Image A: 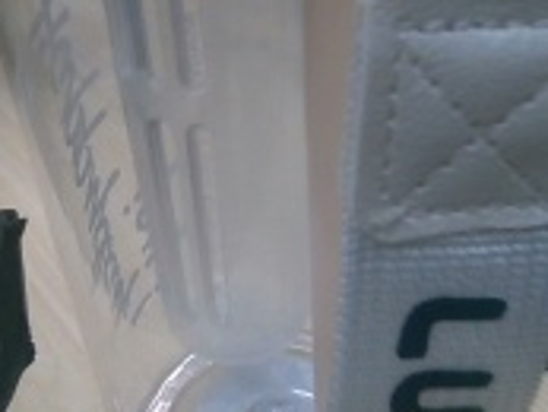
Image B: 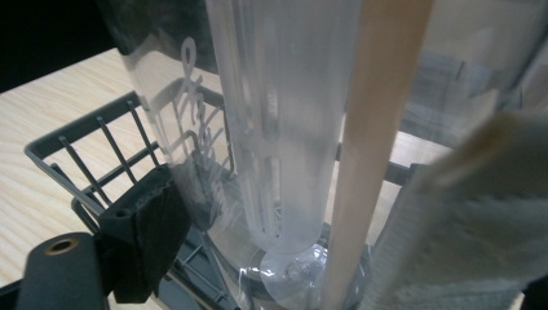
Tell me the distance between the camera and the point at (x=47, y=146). Seen from the camera, the point at (x=47, y=146) lies at a depth of 14 centimeters.
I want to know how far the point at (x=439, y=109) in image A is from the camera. Seen from the camera, the point at (x=439, y=109) in image A lies at a depth of 7 centimeters.
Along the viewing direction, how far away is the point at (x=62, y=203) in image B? The depth of the point at (x=62, y=203) in image B is 24 centimeters.
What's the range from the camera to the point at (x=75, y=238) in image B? The point at (x=75, y=238) in image B appears at a camera distance of 6 centimeters.
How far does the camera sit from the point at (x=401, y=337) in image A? The point at (x=401, y=337) in image A is at a depth of 8 centimeters.
